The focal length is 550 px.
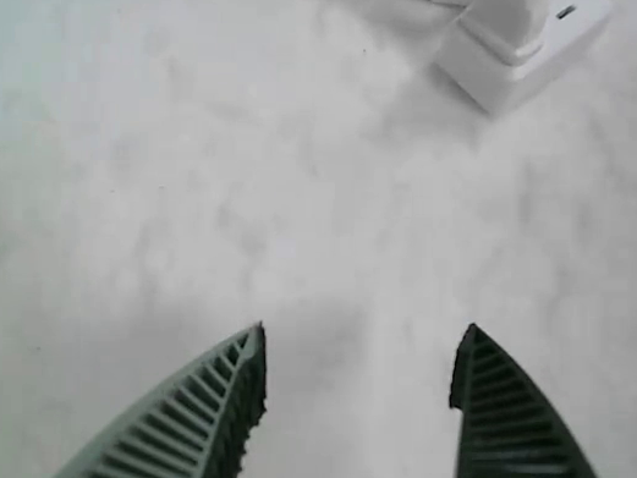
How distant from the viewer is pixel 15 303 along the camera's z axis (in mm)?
167

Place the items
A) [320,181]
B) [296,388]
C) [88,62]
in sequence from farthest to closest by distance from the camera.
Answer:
[88,62]
[320,181]
[296,388]

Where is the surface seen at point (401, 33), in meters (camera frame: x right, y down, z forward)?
(0.029, -0.072, 0.197)

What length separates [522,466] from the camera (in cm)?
8.9

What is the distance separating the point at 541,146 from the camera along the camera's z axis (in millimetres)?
179

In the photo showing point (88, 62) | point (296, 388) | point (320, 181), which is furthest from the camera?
point (88, 62)

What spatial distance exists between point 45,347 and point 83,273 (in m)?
0.024

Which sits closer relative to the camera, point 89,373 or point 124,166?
point 89,373

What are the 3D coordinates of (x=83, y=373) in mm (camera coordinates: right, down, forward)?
(-68, 39, 159)

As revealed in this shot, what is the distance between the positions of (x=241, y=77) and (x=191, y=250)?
6.5cm

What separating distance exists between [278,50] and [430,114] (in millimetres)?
59

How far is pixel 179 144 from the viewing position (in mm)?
185

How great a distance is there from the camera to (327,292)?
0.165m

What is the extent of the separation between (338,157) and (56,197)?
9.4 centimetres

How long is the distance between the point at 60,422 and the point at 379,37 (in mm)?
161

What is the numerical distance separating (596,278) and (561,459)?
3.42 inches

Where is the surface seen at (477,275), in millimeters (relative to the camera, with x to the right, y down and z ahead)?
(47, 11, 165)

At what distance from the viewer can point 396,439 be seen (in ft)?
0.490

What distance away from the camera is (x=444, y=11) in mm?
199

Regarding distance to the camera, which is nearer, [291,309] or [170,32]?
[291,309]

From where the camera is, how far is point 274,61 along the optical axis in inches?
7.69

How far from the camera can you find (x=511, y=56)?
6.30 inches

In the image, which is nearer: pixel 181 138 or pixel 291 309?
pixel 291 309
